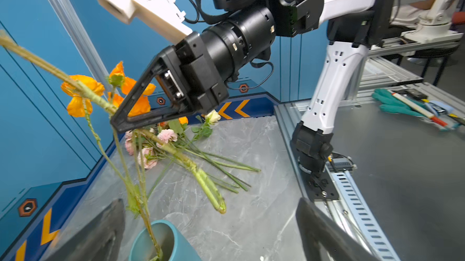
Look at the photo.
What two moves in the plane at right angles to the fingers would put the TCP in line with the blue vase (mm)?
You'd go 45mm to the left and 180mm down.

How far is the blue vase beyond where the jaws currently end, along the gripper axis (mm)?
That'd be 74mm.

